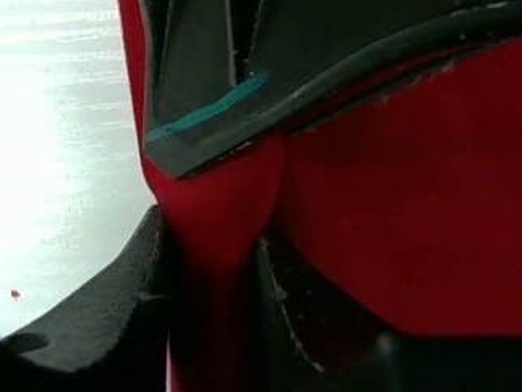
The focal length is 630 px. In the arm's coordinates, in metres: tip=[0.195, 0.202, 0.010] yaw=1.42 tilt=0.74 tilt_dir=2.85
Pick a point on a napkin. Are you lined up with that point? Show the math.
Napkin: at (511, 184)
Spot straight below the gripper: (211, 224)
Error right in the picture ≈ 0.077 m
Error up in the picture ≈ 0.008 m
Picture right, in the arm's axes = (cos(yaw), sin(yaw)) = (cos(1.42), sin(1.42)) = (0.150, 0.989)
Picture up, in the arm's axes = (-sin(yaw), cos(yaw)) = (-0.989, 0.150)
Move = error right · picture right + error up · picture up = 0.077 · (0.150, 0.989) + 0.008 · (-0.989, 0.150) = (0.004, 0.077) m
Goal = tip + move = (0.195, 0.202) + (0.004, 0.077) = (0.199, 0.279) m
Length of the move = √(0.004² + 0.077²) = 0.077 m
Lined up (within 0.02 m)? 0.077 ≥ 0.02, so no
